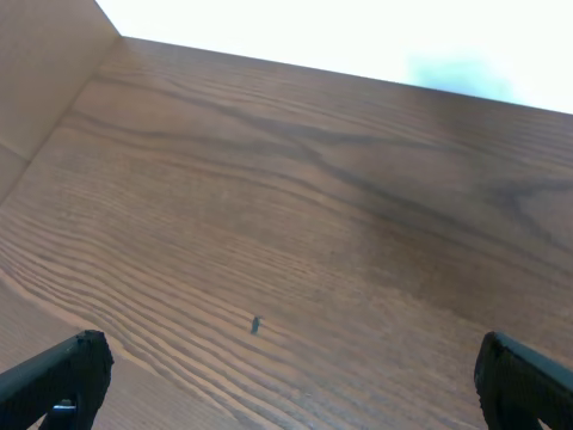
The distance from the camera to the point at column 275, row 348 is 13 inches.
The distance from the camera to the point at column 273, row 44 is 17 inches.
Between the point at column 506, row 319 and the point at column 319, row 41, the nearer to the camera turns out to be the point at column 506, row 319.
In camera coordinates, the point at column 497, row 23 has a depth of 12 inches.
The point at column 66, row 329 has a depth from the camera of 15 inches.
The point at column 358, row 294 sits 13 inches from the camera.
